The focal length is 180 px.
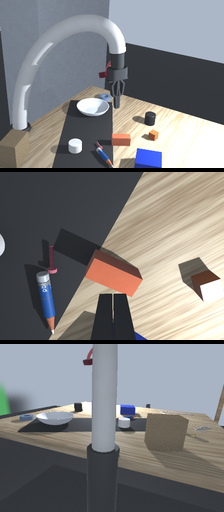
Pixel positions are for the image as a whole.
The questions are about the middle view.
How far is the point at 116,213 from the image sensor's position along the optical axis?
254 mm

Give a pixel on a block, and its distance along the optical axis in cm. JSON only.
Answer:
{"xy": [113, 273], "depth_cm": 24.6}

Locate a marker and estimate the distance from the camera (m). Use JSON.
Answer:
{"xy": [46, 298], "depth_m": 0.279}

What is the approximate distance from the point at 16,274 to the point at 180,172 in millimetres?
287

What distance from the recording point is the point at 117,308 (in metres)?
0.107

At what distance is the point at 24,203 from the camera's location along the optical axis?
244 mm

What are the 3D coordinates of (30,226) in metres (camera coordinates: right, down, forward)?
(-0.118, -0.043, 0.255)

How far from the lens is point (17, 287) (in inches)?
11.44

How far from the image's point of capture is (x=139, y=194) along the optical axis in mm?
246

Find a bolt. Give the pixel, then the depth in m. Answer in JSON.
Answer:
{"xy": [52, 267], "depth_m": 0.269}

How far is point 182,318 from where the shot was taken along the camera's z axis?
328mm

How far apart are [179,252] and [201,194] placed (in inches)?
3.51

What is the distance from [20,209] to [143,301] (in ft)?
0.793

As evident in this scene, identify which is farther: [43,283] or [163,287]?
[163,287]

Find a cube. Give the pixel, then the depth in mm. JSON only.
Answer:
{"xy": [207, 285], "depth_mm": 268}

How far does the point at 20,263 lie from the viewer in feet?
0.904

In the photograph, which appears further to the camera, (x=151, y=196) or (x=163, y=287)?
(x=163, y=287)

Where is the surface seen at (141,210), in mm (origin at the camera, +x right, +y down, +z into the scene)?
(43, -65, 255)

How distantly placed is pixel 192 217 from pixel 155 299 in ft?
0.486

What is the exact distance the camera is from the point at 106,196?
24.5cm
